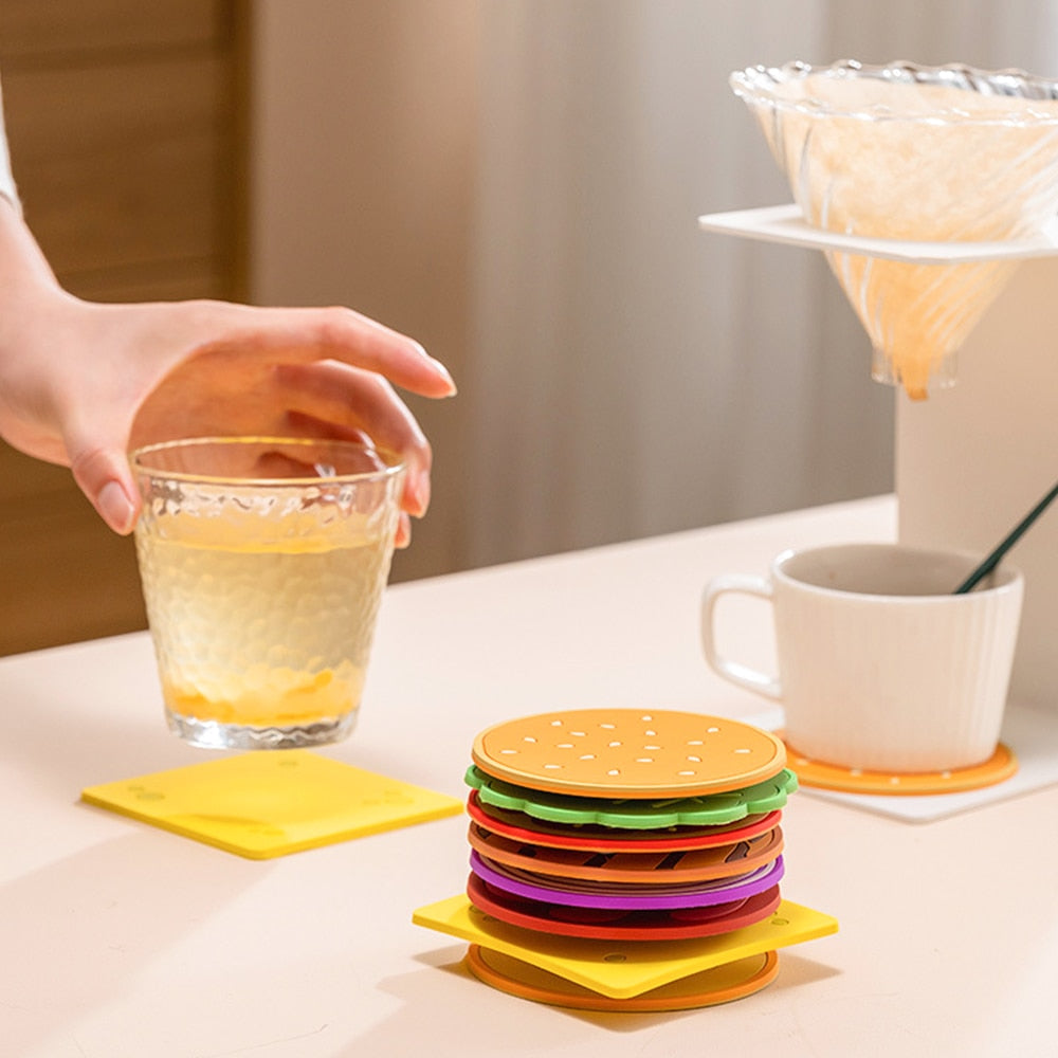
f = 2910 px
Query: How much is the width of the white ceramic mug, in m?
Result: 0.084 m
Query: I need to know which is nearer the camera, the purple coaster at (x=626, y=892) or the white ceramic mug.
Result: the purple coaster
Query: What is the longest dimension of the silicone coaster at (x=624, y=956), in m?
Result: 0.130 m
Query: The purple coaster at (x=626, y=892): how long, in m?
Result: 0.091 m
